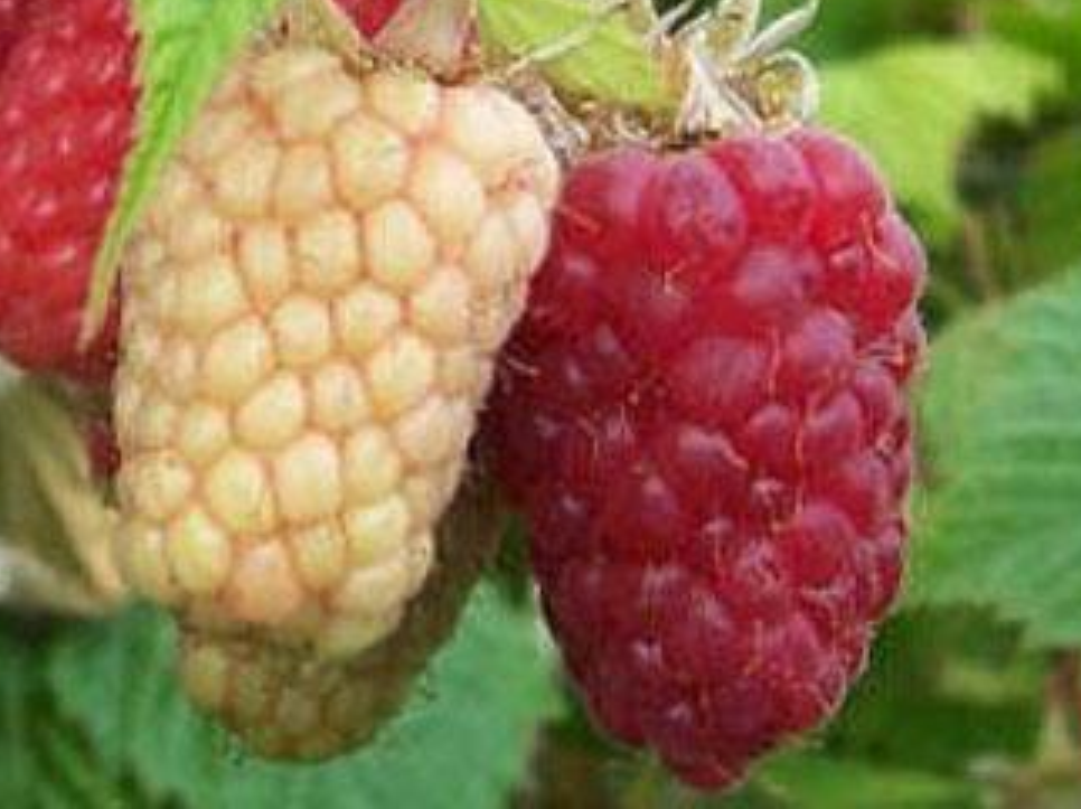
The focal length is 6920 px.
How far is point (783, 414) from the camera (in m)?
0.325
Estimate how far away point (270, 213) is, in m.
0.317
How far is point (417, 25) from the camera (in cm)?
32.7
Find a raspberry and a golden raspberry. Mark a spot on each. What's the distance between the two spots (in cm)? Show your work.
Raspberry: at (713, 434), depth ≈ 32.5 cm
Golden raspberry: at (317, 340), depth ≈ 31.3 cm
Gap across the image ≈ 2.0 cm
Depth gap = 32.5 − 31.3 = 1.2 cm
Total distance = √(gap across the image² + depth gap²) = √(2.0² + 1.2²) = 2.3 cm
